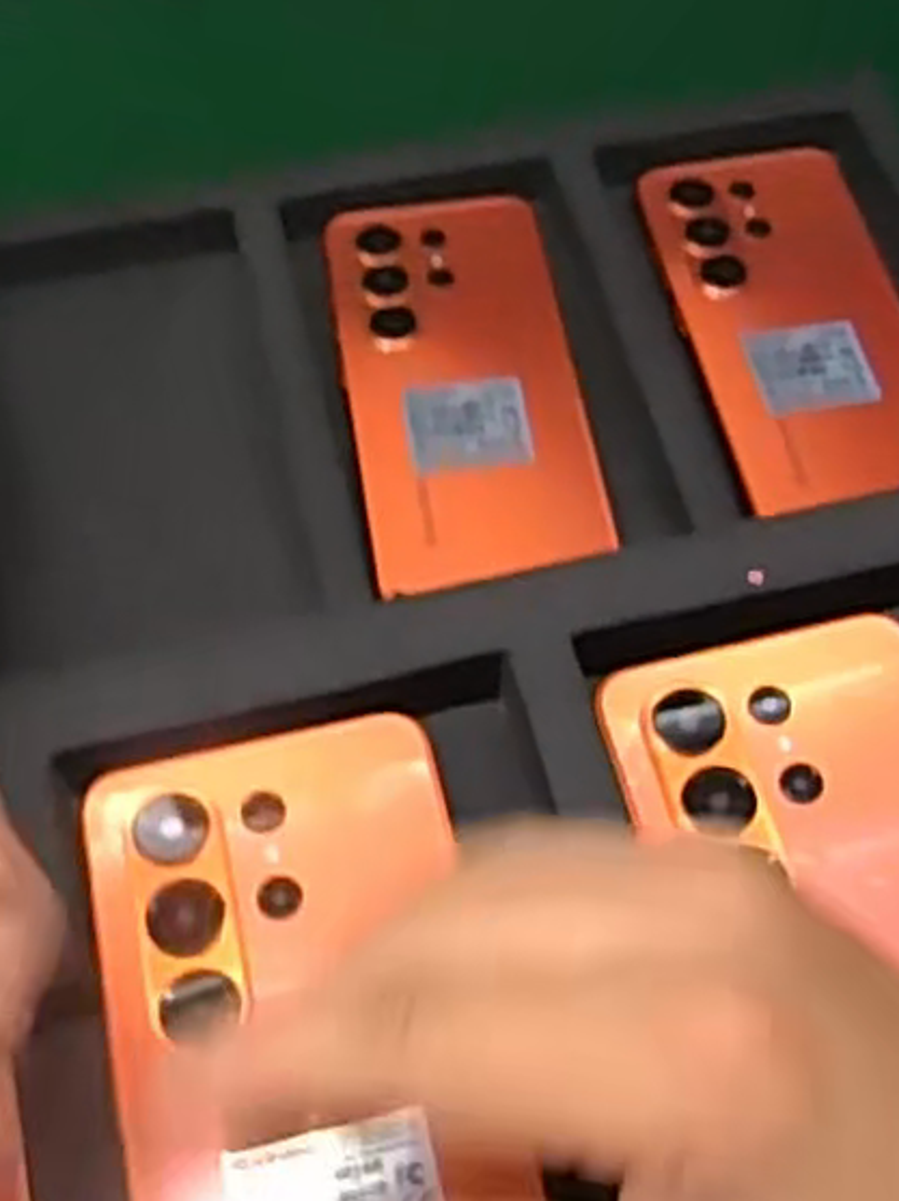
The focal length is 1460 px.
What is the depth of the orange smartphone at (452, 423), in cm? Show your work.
Edge pixels: (429, 201), (498, 578)
Real size parallel to the image plane ≈ 13.0 cm
Apparent size = √((498 - 429)² + (578 - 201)²) = 383 px
Distance from the camera = focal length · real size / apparent size = 1460 · 13.0 / 383 = 49.6 cm
